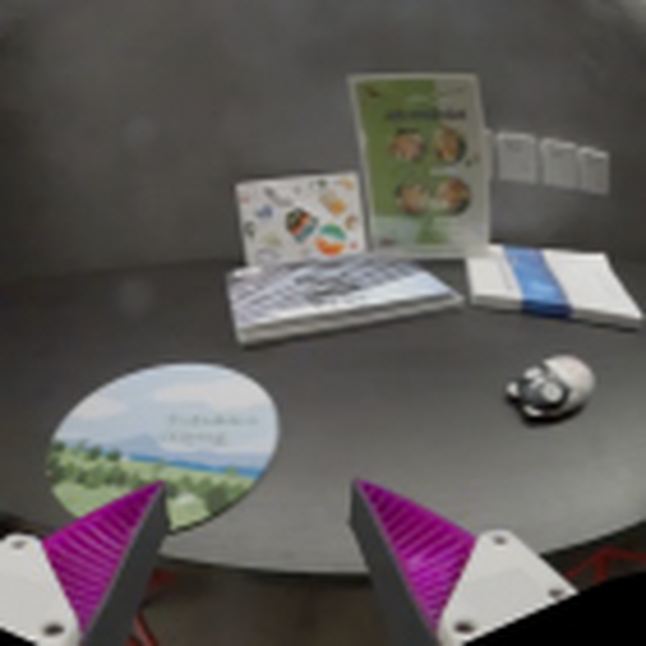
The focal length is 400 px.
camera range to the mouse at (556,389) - 33.0 centimeters
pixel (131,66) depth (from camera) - 58.4 centimeters
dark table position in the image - (11,334)
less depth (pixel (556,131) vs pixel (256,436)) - Pixel (256,436)
